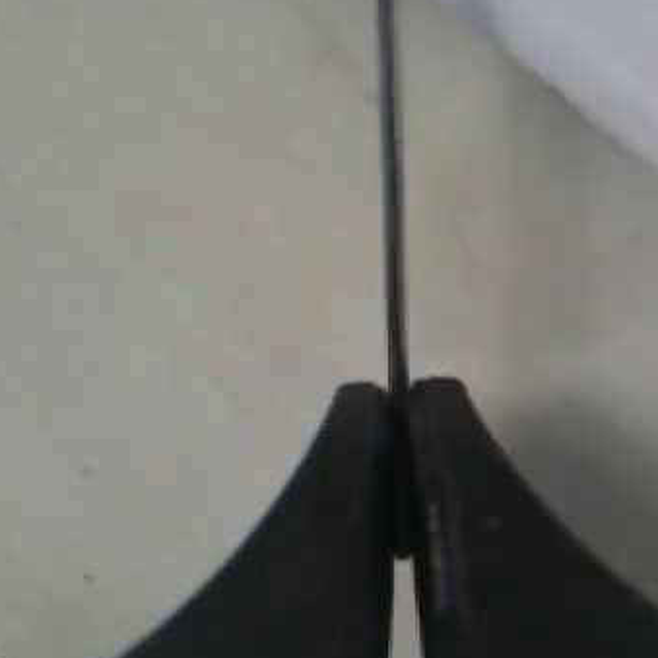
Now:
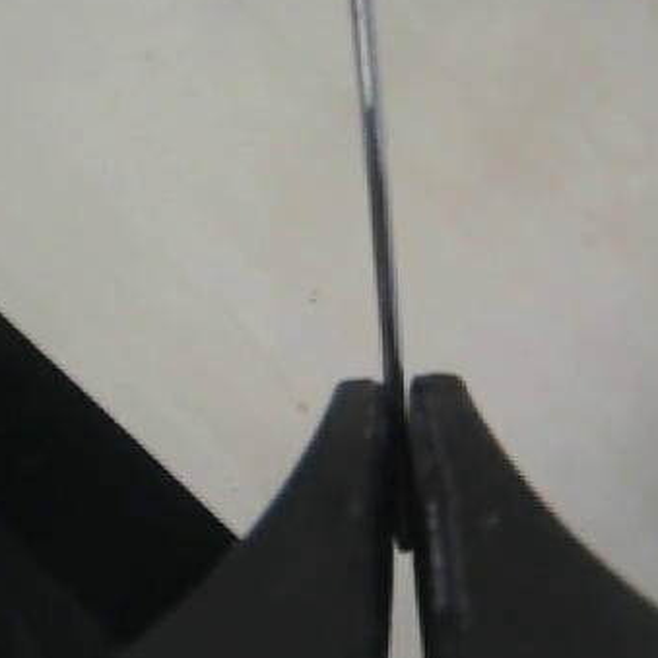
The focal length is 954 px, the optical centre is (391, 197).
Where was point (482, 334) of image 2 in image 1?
hidden
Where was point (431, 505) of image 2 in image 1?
on the gripper
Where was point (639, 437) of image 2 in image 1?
hidden
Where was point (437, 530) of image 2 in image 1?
on the gripper
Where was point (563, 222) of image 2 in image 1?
hidden
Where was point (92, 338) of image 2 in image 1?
out of view
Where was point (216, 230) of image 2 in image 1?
out of view
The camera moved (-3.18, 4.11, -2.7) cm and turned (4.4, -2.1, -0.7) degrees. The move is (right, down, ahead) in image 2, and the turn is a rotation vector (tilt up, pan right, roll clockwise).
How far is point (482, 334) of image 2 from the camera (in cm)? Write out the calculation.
In image 1: hidden, so can't triangulate
Depth ≈ 18.4 cm
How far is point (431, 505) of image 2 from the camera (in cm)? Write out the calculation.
In image 1: it moves with the camera, so can't triangulate
Depth ≈ 8.7 cm
